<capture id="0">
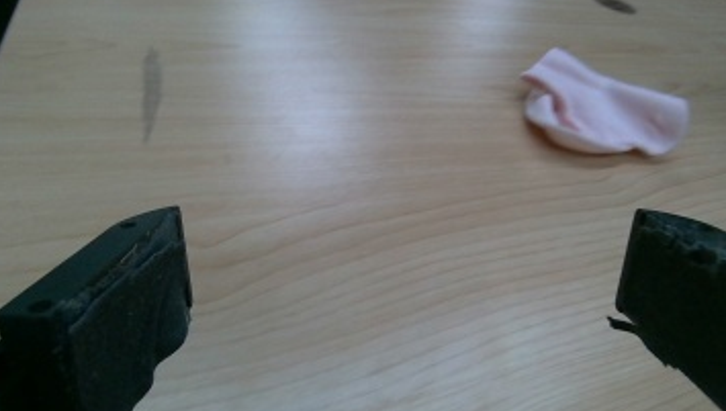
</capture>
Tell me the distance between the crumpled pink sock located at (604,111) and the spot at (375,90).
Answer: about 14.0 cm
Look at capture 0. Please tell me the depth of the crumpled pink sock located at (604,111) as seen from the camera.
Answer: about 27.1 cm
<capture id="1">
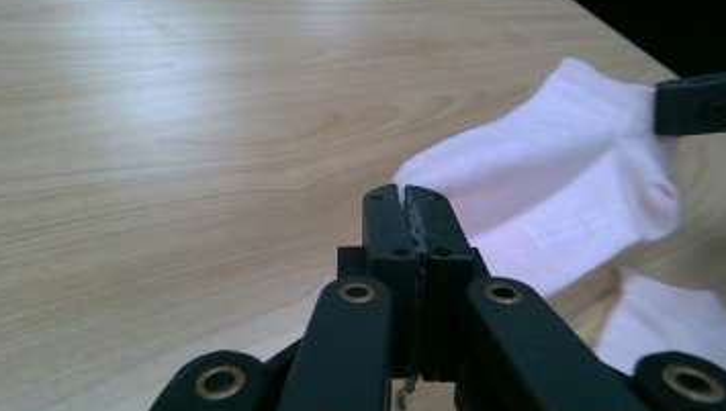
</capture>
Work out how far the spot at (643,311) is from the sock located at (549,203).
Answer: about 10.7 cm
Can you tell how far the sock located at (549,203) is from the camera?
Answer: about 16.7 cm
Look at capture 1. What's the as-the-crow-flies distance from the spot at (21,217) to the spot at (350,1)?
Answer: about 28.7 cm
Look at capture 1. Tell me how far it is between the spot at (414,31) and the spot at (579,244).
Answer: about 25.2 cm
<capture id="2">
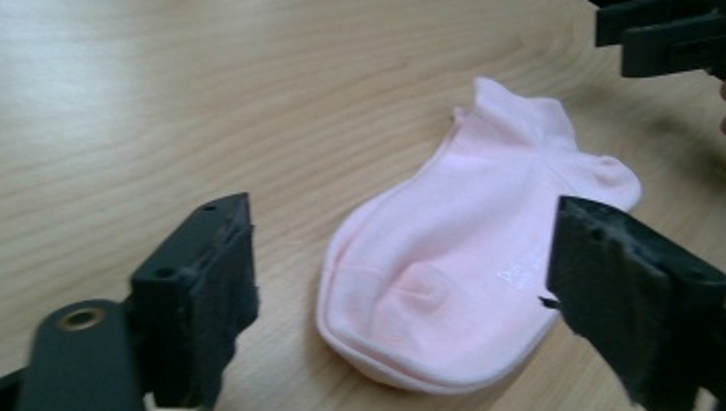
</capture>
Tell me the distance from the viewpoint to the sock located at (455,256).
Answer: about 16.4 cm
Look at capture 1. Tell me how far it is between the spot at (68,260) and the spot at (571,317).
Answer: about 21.1 cm
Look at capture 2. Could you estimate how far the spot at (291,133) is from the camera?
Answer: about 19.3 cm
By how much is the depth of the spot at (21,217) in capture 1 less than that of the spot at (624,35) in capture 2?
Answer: 6.4 cm
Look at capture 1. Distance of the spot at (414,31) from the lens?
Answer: about 35.8 cm
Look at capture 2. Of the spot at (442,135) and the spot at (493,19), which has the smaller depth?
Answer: the spot at (442,135)
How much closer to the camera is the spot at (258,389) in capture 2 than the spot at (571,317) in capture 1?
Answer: 8.9 cm
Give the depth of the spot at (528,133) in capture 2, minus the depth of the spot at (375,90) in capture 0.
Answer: -5.7 cm
